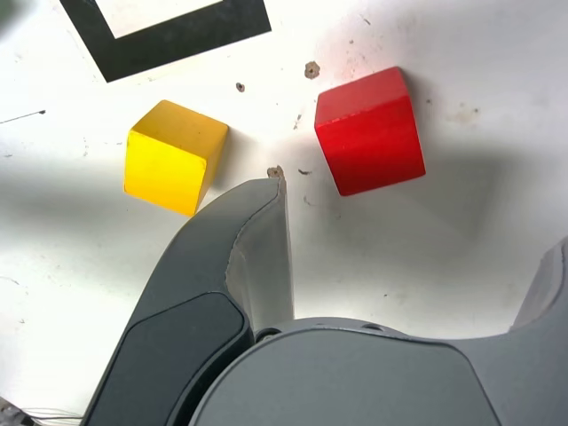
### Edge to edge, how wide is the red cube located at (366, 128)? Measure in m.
0.039m

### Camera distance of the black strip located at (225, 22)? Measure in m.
0.164m

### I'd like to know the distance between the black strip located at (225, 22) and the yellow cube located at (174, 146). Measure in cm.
6.4cm

